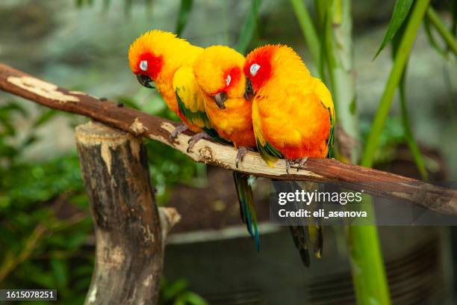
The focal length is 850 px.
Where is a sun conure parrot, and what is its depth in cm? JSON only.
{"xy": [290, 116], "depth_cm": 102.5}
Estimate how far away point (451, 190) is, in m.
0.937
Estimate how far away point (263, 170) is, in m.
1.075
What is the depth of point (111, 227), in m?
1.245
